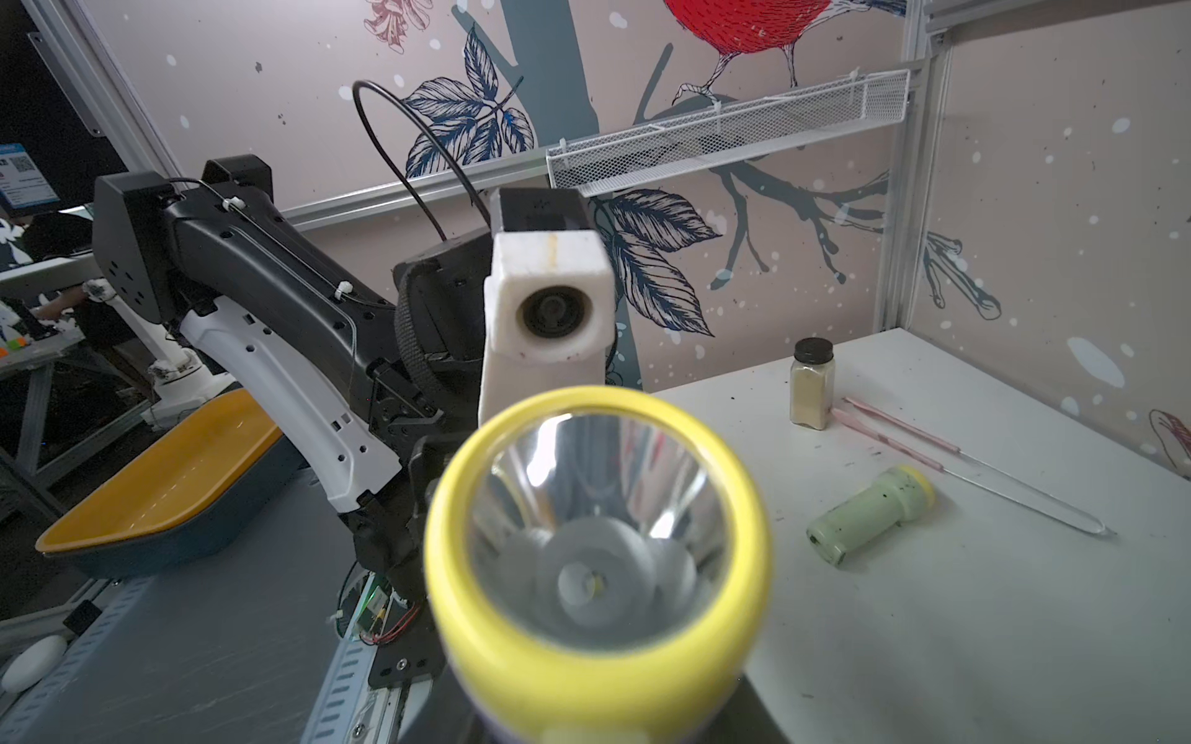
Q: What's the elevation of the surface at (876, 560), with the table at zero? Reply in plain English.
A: It's 0.0 centimeters up.
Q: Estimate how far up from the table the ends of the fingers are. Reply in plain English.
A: The tips are 29.6 centimeters up.
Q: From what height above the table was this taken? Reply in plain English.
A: The camera is at 38.5 centimeters.
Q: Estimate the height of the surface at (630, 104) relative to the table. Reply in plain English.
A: Its height is 38.8 centimeters.
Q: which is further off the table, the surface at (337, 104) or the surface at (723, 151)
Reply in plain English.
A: The surface at (337, 104) is higher.
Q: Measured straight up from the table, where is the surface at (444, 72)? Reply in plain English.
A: It's 46.9 centimeters up.
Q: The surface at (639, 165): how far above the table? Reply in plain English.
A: It's 32.1 centimeters up.
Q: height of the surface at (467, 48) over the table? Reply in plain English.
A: It's 48.5 centimeters up.
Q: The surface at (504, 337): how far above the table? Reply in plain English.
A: It's 34.2 centimeters up.
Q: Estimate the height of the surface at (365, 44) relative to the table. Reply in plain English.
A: Its height is 51.3 centimeters.
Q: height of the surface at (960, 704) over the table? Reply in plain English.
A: It's 0.0 centimeters up.
